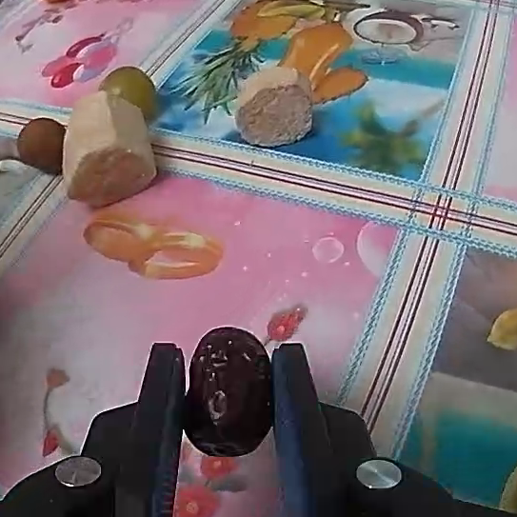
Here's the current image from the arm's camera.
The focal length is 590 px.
1. Is a rightward move in the image the correct choice for getting from the brown fruit at (42, 138) to the green fruit at (127, 82)?
yes
2. Within the frame, could more equal-width items be lined up side by side to the left of the brown fruit at (42, 138) than to its right?
no
3. Moving your eyes downward from the top of the picture, which do you hit first: the green fruit at (127, 82) or the beige cut chunk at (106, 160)?
the green fruit
4. If the photo is cropped starting at the upper edge, would the beige cut chunk be removed before the green fruit at (127, 82)?
no
